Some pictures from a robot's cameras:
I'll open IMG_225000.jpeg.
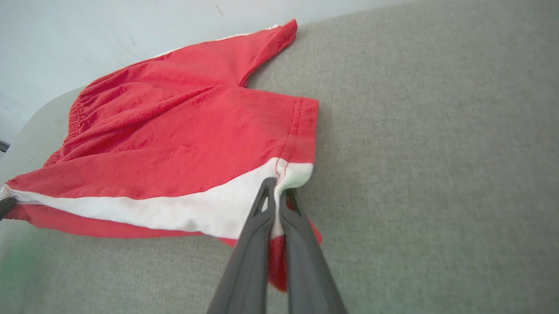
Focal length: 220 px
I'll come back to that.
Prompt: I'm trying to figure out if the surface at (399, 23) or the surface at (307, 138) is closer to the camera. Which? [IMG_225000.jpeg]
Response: the surface at (307, 138)

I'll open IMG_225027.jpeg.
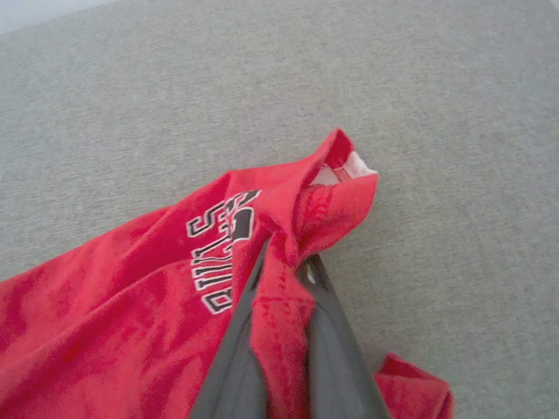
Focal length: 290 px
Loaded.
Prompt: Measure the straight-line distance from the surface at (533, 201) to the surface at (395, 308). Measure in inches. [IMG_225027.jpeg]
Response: 3.9 inches

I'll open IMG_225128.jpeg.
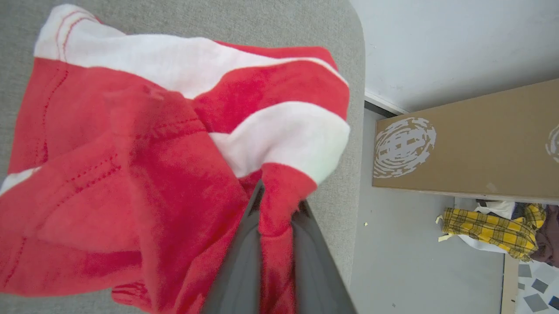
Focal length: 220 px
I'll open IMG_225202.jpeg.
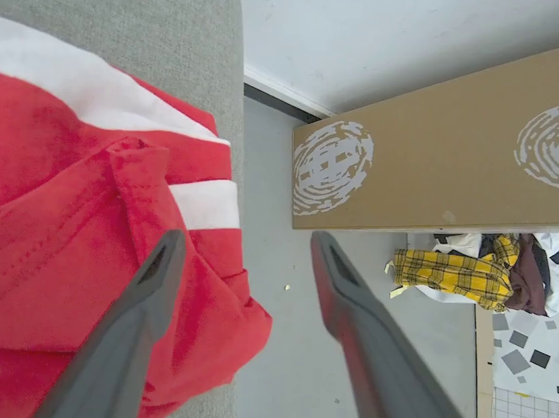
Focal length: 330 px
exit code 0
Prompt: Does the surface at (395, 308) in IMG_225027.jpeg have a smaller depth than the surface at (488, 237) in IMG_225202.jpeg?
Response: yep

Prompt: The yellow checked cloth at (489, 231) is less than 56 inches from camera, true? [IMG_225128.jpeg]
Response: yep

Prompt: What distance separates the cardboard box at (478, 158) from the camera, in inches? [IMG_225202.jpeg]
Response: 21.2 inches

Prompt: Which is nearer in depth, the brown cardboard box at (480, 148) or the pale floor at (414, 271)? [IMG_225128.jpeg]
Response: the brown cardboard box

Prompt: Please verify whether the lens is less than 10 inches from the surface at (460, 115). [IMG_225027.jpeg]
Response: yep

